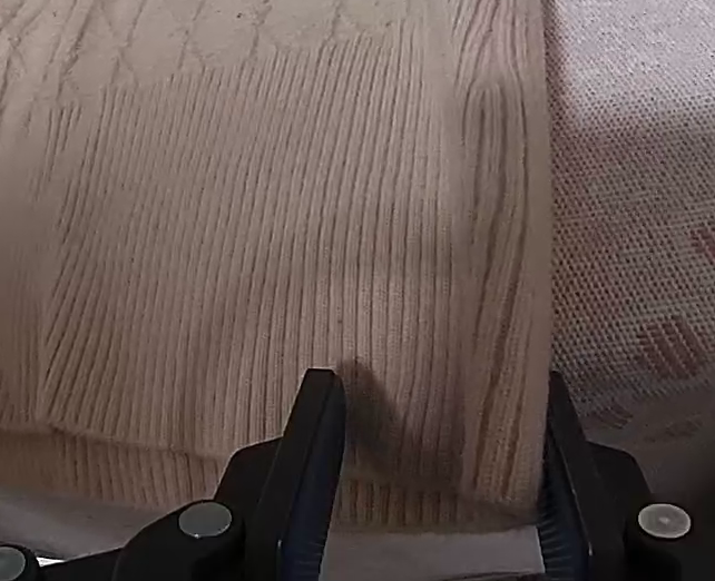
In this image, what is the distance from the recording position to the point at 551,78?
0.475 feet

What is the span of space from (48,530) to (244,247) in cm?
11.5

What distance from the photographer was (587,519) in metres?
0.08

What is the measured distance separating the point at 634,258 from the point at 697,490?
0.172ft

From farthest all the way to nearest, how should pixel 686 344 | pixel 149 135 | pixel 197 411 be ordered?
pixel 149 135
pixel 197 411
pixel 686 344

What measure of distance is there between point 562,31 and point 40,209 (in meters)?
0.16

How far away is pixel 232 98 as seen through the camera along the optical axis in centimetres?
17.7

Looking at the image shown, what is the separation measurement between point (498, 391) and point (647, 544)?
0.04 meters

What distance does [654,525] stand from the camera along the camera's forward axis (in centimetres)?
7.4

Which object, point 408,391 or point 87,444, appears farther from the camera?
point 87,444

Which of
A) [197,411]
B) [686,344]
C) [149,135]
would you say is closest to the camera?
[686,344]

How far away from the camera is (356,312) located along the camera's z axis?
0.449 feet

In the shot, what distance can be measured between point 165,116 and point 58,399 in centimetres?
8.3

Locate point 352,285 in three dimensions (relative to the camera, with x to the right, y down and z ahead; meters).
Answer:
(-0.001, -0.001, 0.139)

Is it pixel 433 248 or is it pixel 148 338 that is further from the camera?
pixel 148 338

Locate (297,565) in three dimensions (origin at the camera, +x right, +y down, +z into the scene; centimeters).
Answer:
(-0.8, 3.4, 8.0)

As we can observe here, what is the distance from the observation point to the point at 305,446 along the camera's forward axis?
99 mm

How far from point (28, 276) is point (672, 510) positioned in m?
0.18

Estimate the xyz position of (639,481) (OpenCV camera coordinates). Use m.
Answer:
(0.038, 0.027, 0.086)

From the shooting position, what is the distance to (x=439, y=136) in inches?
5.69

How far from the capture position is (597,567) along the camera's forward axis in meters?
0.07

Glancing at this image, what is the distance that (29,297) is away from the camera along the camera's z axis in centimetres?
18.2

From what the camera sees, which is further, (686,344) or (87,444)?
(87,444)
